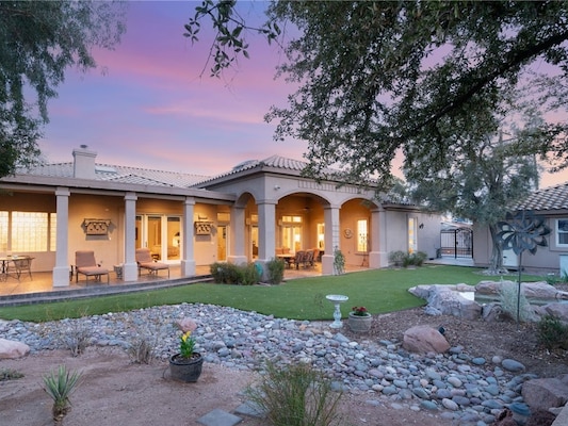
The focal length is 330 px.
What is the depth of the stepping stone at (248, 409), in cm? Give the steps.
Edge pixels: (235, 408), (265, 416)
Physical span ≈ 31.0 cm
Apparent span = √((265 - 235)² + (416 - 408)²) = 31 px
Depth = focal length × physical span / apparent span = 330 × 31.0 / 31 = 330.0 cm
